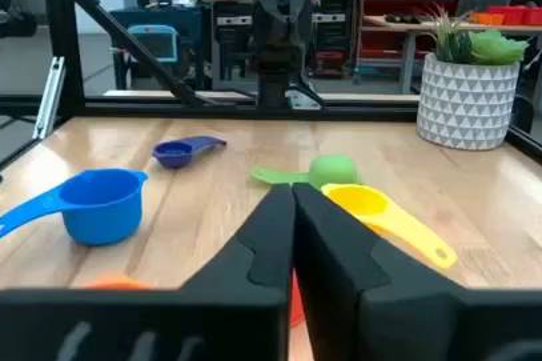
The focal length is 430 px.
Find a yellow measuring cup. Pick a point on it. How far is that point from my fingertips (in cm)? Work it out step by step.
Where the fingertips would meet: at (289, 200), depth ~ 10.9 cm
Yellow measuring cup: at (361, 199), depth ~ 43.2 cm
Forward = object depth - fingertip depth = 43.2 - 10.9 = 32.3 cm
Right of the fingertips ~ 10.4 cm
Down from the fingertips ~ 5.4 cm
Total distance = sqrt(forward**2 + right**2 + down**2) = sqrt(32.3**2 + 10.4**2 + 5.4**2) = 34.4 cm
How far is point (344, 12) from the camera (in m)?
0.602
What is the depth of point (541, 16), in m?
3.004
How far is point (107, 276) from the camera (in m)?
0.362
